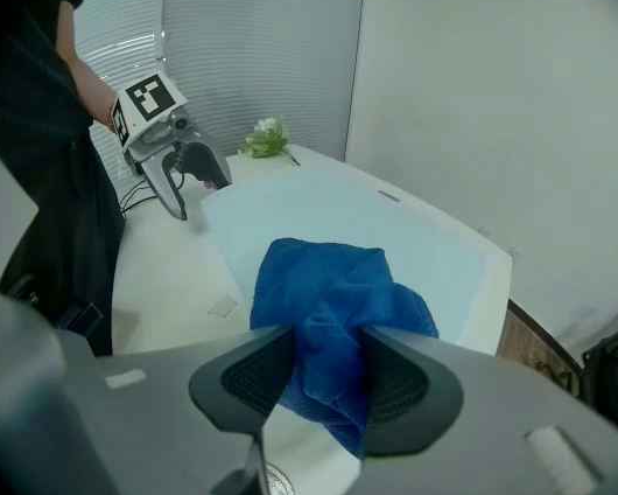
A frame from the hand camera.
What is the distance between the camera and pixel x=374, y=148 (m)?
Somewhere near 1.094 meters.

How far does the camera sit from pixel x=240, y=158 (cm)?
Somewhere near 53.2 centimeters.

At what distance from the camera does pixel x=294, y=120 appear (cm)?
It's 87.7 centimeters away.

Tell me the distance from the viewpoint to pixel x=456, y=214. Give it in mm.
947 millimeters or so.

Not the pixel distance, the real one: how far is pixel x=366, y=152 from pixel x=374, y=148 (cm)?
Somewhere around 7.1 centimeters.

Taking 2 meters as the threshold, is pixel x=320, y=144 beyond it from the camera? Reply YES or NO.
NO

